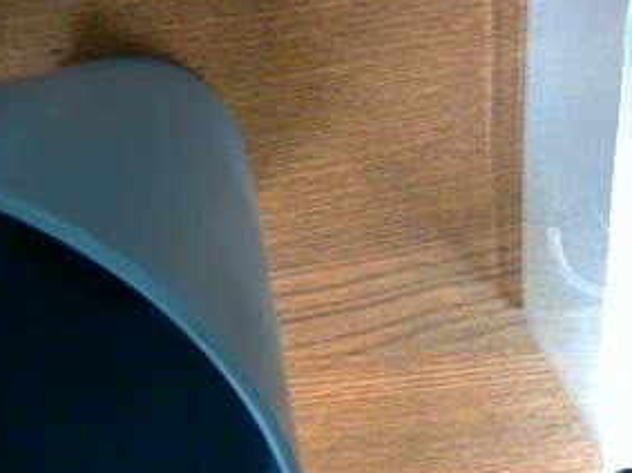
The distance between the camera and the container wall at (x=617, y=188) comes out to 13.7 cm.
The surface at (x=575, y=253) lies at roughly 24.3 cm from the camera.
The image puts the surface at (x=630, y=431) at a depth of 15.6 cm.
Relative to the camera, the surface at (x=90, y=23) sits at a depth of 21.1 cm.
